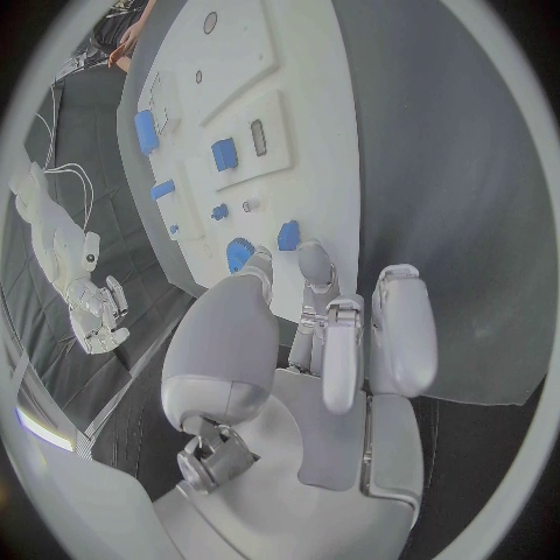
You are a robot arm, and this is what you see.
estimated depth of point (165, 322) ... 1.125 metres
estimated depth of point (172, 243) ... 0.377 metres
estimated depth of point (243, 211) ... 0.175 metres
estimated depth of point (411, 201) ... 0.088 metres
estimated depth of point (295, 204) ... 0.137 metres
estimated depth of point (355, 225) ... 0.117 metres
